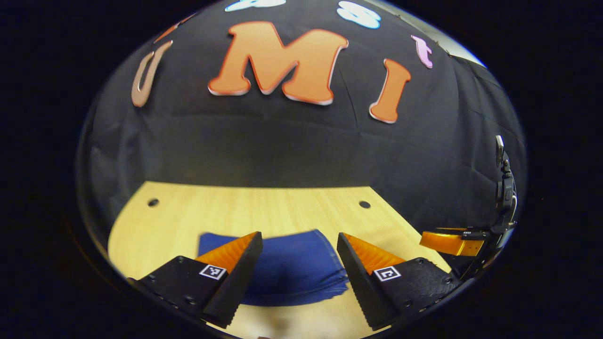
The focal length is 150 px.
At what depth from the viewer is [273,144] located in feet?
1.450

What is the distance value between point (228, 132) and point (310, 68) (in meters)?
0.300

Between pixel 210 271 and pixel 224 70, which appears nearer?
pixel 210 271

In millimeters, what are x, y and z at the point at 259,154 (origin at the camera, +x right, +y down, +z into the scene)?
(-126, -62, 444)

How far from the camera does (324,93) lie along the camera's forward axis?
1.209 feet

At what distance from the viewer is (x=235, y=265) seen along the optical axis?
3.17 inches

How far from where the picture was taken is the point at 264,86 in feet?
1.046

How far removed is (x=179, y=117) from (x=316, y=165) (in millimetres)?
480

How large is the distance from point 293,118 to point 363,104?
0.788ft

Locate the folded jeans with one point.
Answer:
[291, 268]

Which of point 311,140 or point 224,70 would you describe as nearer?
point 224,70

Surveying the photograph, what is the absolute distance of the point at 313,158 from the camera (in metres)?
0.513

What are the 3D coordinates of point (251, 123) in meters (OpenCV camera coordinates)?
(-0.138, -0.155, 0.385)

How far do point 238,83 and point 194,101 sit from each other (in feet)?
0.427

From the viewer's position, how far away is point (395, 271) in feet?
0.199

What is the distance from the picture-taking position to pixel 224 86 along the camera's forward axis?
296mm

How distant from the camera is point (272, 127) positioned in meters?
0.412

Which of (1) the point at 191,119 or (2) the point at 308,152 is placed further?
(2) the point at 308,152
